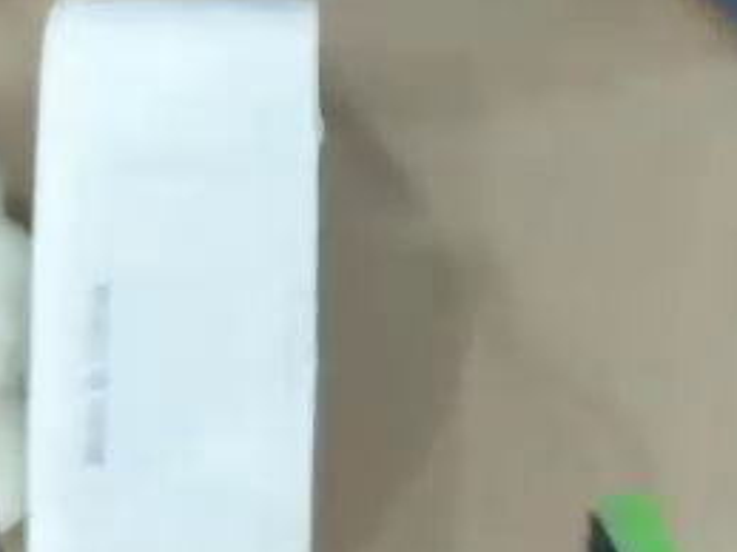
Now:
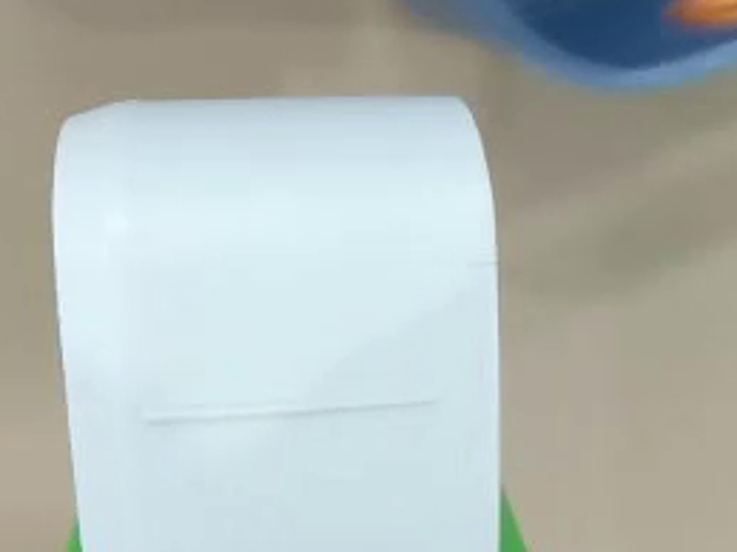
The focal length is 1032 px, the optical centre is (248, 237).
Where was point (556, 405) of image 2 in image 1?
out of view
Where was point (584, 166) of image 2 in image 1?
out of view
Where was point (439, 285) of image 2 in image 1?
moved
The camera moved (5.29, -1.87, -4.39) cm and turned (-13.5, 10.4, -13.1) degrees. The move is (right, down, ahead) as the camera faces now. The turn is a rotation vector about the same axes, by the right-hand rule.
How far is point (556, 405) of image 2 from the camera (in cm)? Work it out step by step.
Match in image 1: out of view, so can't triangulate
Depth by eye ≈ 30.8 cm
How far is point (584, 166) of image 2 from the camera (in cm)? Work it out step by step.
Match in image 1: out of view, so can't triangulate
Depth by eye ≈ 29.3 cm
